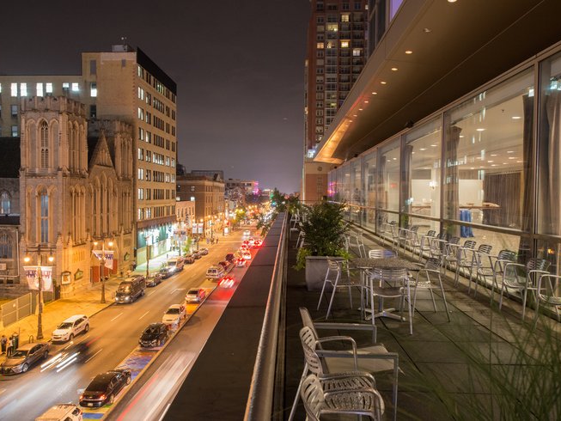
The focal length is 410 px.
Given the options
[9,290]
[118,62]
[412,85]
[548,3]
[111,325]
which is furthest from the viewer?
[118,62]

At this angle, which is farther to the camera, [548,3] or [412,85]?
[412,85]

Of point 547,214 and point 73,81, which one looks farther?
point 73,81

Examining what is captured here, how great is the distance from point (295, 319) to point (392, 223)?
10.7 m

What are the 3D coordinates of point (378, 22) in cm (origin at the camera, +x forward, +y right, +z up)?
(1345, 316, 607)

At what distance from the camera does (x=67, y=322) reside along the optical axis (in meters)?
25.4

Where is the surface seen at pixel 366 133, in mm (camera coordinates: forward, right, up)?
(24123, 4974, 4460)

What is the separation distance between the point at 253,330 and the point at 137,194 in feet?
165

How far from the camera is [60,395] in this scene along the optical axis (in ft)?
58.2

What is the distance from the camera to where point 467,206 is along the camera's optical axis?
1012cm

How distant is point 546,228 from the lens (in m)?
7.00

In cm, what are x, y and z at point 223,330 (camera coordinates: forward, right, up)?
(299, -41, -87)

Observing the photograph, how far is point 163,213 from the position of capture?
203 ft

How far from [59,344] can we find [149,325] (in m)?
5.19

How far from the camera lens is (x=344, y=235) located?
965cm

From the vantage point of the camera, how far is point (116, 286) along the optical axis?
4020 cm

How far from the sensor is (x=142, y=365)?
67.7 ft

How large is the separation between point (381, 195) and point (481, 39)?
1020 centimetres

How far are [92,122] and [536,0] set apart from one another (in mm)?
47283

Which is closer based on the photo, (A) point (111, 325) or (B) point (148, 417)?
(B) point (148, 417)

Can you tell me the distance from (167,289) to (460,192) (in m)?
33.6

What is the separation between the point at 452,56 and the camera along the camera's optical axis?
9606 millimetres

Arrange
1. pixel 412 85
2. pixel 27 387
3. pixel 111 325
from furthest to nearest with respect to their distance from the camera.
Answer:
1. pixel 111 325
2. pixel 27 387
3. pixel 412 85
